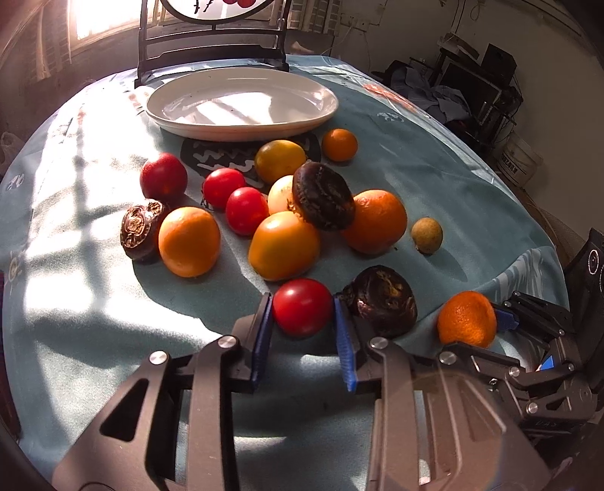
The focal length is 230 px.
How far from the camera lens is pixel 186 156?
197 mm

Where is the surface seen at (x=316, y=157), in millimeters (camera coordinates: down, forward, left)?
(-86, 233, -16)

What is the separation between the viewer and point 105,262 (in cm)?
11.8

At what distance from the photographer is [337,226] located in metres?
0.125

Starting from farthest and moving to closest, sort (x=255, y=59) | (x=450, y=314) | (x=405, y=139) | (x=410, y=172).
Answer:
(x=255, y=59) > (x=405, y=139) > (x=410, y=172) > (x=450, y=314)

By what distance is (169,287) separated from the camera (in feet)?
0.400

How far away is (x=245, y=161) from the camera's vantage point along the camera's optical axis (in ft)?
0.676

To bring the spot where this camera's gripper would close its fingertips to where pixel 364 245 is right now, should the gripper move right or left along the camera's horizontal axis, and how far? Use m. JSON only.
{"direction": "right", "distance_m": 0.041}

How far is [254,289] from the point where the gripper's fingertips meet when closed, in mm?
29

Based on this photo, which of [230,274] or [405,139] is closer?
[230,274]

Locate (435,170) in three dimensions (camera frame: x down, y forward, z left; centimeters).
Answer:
(-9.2, 26.5, -17.9)

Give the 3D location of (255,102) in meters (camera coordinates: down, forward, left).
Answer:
(-0.195, 0.284, 0.066)

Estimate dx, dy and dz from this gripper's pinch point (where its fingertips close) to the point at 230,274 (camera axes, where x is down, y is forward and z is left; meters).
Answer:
(-0.014, 0.006, 0.044)

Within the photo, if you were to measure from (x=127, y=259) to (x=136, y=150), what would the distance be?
0.448 ft

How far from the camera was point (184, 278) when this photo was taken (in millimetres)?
128

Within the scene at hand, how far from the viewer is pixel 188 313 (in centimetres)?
11.5

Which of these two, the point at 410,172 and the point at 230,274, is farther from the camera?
the point at 410,172

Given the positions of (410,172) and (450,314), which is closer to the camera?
(450,314)

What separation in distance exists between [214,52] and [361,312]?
607 millimetres

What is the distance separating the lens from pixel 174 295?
0.120 metres

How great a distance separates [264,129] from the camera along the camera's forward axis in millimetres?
189

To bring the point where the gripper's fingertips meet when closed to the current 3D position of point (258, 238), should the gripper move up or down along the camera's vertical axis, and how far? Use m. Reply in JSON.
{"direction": "up", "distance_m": 0.036}

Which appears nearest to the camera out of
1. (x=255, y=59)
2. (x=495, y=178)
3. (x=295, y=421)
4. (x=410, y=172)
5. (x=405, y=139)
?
(x=295, y=421)

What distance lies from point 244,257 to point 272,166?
7.4cm

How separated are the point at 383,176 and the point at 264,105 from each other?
19.3 centimetres

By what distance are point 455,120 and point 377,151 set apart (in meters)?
0.938

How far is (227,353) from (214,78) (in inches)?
16.14
